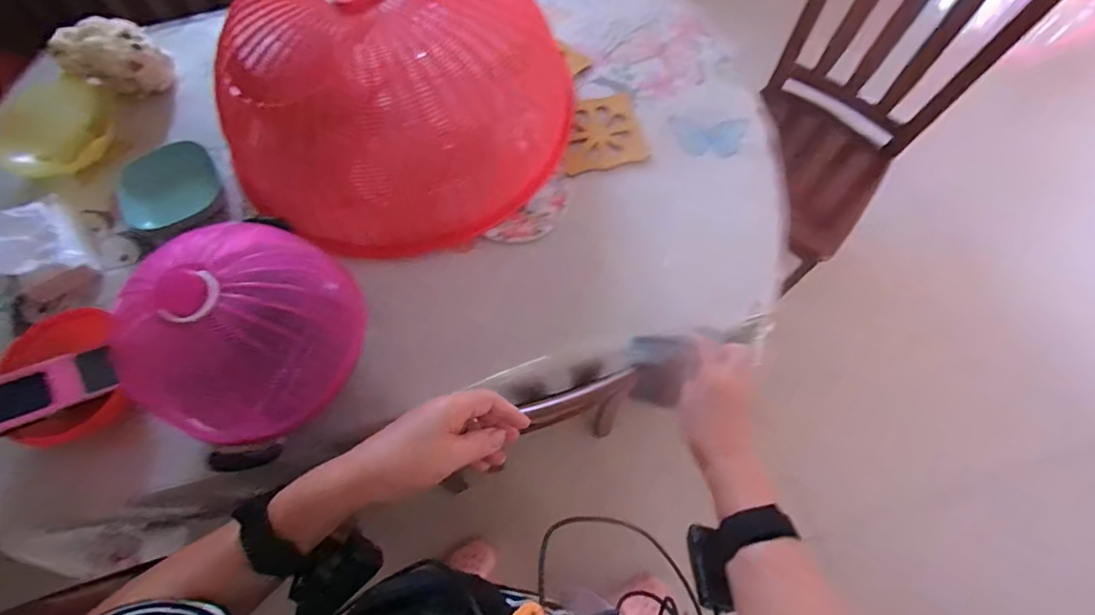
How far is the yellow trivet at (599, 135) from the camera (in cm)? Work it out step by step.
Opposite edges: (560, 168), (649, 151)
Physical span ≈ 15.1 cm
Span in pixels = sqrt((649 - 560)^2 + (168 - 151)^2) = 91 px
Focal length ≈ 500 px
Depth = focal length * physical span / span in pixels = 500 * 15.1 / 91 = 83.0 cm
